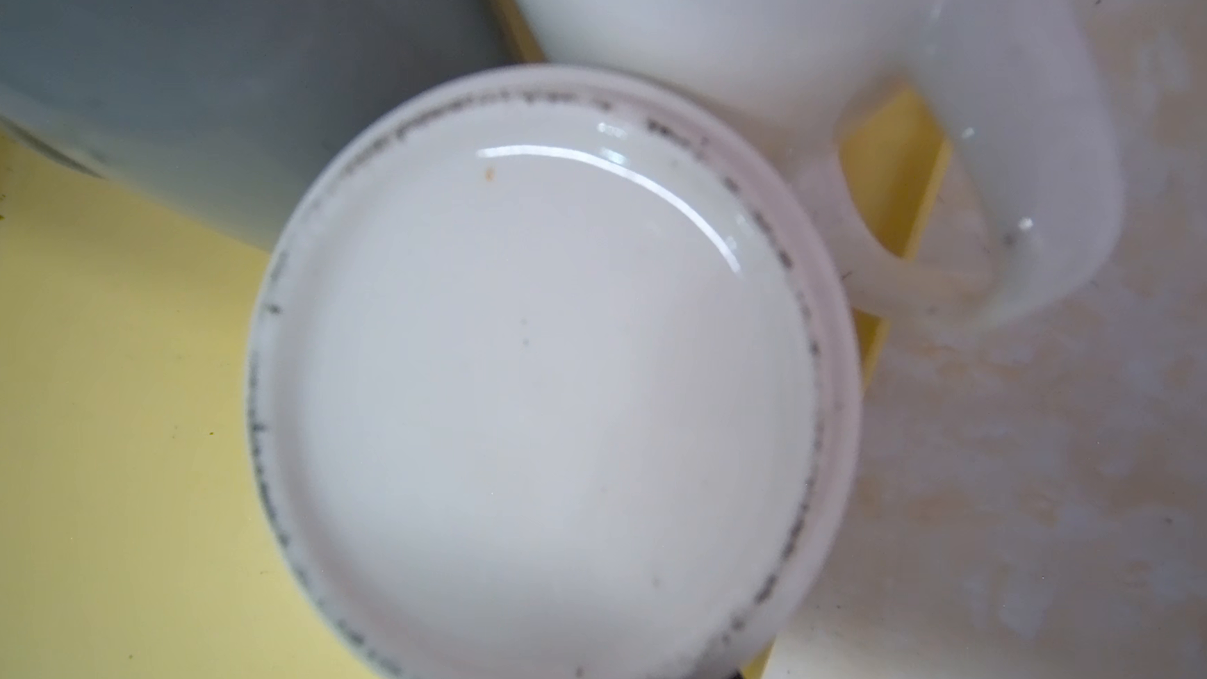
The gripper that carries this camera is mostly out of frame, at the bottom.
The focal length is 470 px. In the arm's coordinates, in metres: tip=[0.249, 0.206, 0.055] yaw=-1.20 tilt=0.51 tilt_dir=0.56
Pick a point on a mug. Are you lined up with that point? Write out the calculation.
Mug: at (790, 55)
Spot straight below the gripper: (621, 563)
Offset right in the picture ≈ 0.027 m
Offset up in the picture ≈ 0.087 m
Picture right, in the arm's axes = (cos(yaw), sin(yaw)) = (cos(-1.20), sin(-1.20)) = (0.362, -0.932)
Picture up, in the arm's axes = (-sin(yaw), cos(yaw)) = (0.932, 0.362)
Move = offset right × picture right + offset up × picture up = 0.027 × (0.362, -0.932) + 0.087 × (0.932, 0.362) = (0.091, 0.006) m
Target = tip + move = (0.249, 0.206) + (0.091, 0.006) = (0.340, 0.212) m
Distance to move = √(0.091² + 0.006²) = 0.091 m
Lined up (within 0.02 m)? 0.091 ≥ 0.02, so no
